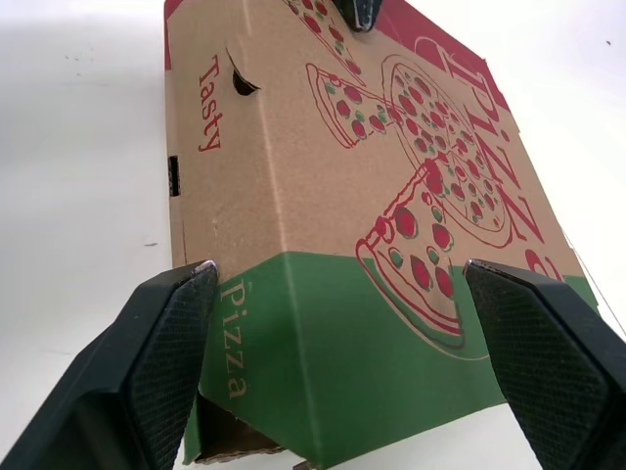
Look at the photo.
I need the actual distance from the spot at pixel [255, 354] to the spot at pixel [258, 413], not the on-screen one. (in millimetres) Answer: The distance is about 13 millimetres.
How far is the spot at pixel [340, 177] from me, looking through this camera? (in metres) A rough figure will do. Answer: Roughly 0.11 metres from the viewpoint.
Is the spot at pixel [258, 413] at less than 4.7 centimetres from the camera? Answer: no
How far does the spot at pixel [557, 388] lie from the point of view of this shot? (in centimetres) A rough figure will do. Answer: Close to 7 centimetres.
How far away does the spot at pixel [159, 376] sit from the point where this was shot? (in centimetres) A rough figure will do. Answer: It's roughly 7 centimetres from the lens.
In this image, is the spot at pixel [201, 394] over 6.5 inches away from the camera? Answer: no
